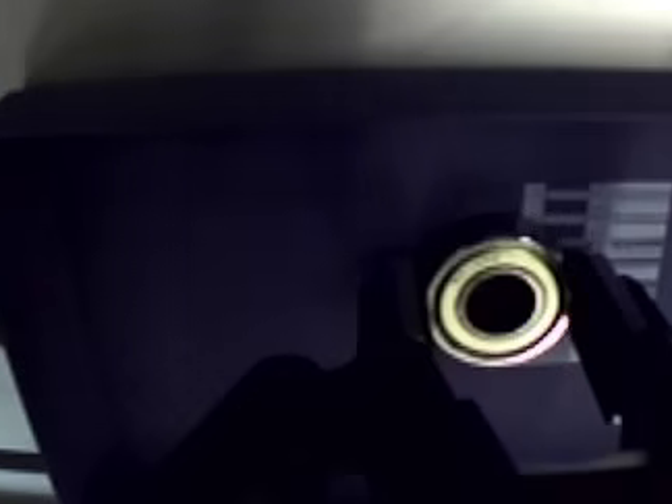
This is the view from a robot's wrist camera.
Tell me the distance from the viewpoint to the shallow matte black rectangular tray near <108, 268>. A rough figure will do. Spell it out. -> Nineteen centimetres.
Tell me the distance from the viewpoint to pixel <198, 183>. A rough figure will do. Spell it out. -> Eighteen centimetres.
Tell me the distance from the viewpoint to pixel <169, 77>. A rough figure will do. Spell it out. -> Seventeen centimetres.
